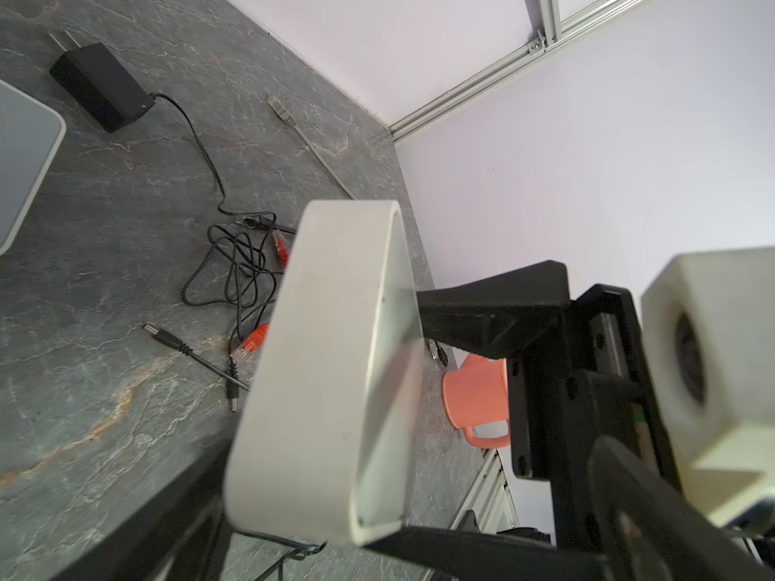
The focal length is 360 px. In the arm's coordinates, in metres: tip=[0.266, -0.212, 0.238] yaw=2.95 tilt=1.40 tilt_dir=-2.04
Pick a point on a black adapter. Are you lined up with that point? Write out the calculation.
Black adapter: pixel (89, 70)
Where the gripper would land if lowered vertically: (13, 551)
Offset right in the picture ~ -0.124 m (measured in the arm's xy plane; from this camera angle, the point appears right of the landing spot)
Offset up in the picture ~ 0.239 m
Picture right, in the arm's axes = (cos(yaw), sin(yaw)) = (cos(2.95), sin(2.95)) = (-0.982, 0.190)
Picture up, in the arm's axes = (-sin(yaw), cos(yaw)) = (-0.190, -0.982)
Move = offset right * picture right + offset up * picture up = -0.124 * (-0.982, 0.190) + 0.239 * (-0.190, -0.982) = (0.076, -0.258) m
Goal = tip + move = (0.266, -0.212) + (0.076, -0.258) = (0.342, -0.470) m
Length of the move = sqrt(0.076**2 + (-0.258)**2) = 0.269 m
Lined up (within 0.02 m)? 0.269 >= 0.02, so no
